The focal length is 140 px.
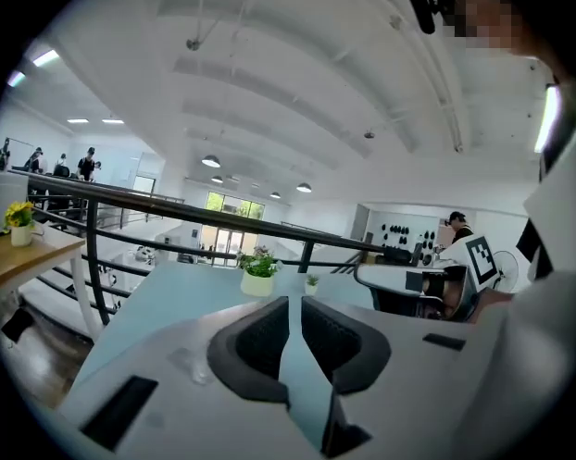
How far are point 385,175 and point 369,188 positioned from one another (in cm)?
62.5

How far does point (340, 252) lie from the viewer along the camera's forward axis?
136.26 inches

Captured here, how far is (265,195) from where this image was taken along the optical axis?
662.1 centimetres

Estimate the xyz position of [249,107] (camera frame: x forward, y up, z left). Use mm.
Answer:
(2742, 3019, 971)

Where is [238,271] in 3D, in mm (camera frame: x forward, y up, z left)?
(659, -206, 245)

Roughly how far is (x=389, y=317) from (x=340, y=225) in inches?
206.24

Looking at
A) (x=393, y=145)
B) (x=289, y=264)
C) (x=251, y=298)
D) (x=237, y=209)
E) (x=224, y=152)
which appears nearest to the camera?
(x=251, y=298)

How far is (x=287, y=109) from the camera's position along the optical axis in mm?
2714

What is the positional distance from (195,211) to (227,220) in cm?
16.8

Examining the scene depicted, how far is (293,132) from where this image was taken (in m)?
3.52

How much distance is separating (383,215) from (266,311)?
6015 mm

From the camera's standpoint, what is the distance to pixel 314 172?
5422mm

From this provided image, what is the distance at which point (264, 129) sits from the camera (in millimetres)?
3496

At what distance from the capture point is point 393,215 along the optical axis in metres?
4.50

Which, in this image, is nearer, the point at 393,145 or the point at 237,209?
the point at 393,145

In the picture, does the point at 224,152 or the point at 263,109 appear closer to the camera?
the point at 263,109

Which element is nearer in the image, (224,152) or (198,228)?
(224,152)

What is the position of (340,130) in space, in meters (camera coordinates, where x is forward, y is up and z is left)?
(3.054, 2.590, -1.349)

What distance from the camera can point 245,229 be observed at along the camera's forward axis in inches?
30.23

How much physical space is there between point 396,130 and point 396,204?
1.94 m

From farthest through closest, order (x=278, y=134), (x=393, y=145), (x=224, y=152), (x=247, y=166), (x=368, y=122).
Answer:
1. (x=247, y=166)
2. (x=224, y=152)
3. (x=278, y=134)
4. (x=393, y=145)
5. (x=368, y=122)

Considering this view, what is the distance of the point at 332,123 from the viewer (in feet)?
9.45

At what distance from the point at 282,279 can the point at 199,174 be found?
6.62 metres
